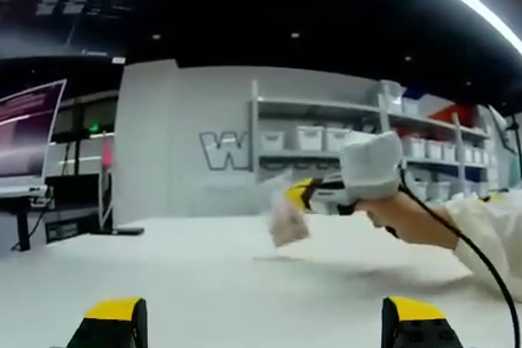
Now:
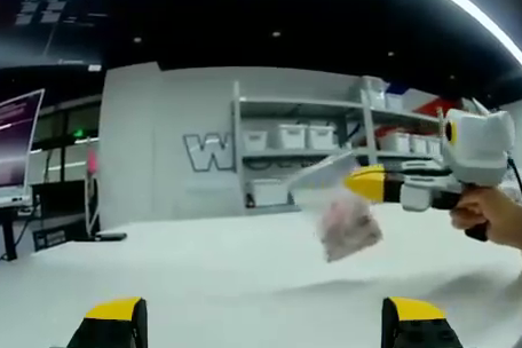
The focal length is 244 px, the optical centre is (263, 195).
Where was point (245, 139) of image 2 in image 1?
[262, 139]
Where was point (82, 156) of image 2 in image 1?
[97, 150]
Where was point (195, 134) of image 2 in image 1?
[211, 132]
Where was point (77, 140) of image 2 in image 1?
[92, 134]
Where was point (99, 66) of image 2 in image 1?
[123, 59]
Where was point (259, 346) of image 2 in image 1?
[293, 342]
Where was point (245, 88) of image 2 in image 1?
[263, 88]
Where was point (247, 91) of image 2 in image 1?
[265, 91]
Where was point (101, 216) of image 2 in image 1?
[114, 211]
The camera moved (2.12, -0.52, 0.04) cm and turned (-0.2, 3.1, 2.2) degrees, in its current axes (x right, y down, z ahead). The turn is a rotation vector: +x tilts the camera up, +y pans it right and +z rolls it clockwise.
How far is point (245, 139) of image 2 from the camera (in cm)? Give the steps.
Same point in image 1: (262, 139)
Lens distortion: small
With the camera's turn undone = (262, 139) rotated by (0.2, -3.1, -2.2) degrees = (247, 138)
Disparity in x = 247 - 245 = 2 px, too small to triangulate
Estimated depth ~ 253.0 cm
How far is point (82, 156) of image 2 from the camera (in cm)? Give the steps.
Same point in image 1: (97, 150)
Lens distortion: too large to triangulate
Estimated depth ~ 294.2 cm
